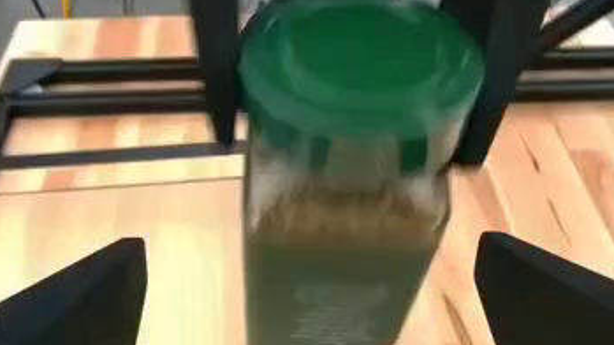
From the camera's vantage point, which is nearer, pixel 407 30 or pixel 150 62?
pixel 407 30

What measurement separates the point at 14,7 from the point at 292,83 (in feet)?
7.383

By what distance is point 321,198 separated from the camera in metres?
0.108

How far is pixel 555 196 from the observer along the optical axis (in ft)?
1.862

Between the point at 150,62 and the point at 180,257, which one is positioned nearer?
the point at 180,257

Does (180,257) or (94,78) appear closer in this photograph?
(180,257)

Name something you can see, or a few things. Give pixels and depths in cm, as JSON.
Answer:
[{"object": "green-lid jar", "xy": [350, 173], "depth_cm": 10.1}]

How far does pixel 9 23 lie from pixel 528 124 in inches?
74.11

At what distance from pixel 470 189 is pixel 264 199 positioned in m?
0.487

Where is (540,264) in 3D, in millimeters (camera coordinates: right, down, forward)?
(36, 14, 90)

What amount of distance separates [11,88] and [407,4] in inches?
23.61

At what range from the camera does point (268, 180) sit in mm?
110

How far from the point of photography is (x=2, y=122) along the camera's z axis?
1.894 feet

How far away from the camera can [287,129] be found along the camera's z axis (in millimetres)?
96

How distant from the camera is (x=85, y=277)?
8.2 centimetres

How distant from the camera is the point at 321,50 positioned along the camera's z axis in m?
0.102

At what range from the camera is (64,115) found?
602 millimetres

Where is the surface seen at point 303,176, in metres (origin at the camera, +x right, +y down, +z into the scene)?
(-0.001, 0.001, 0.104)
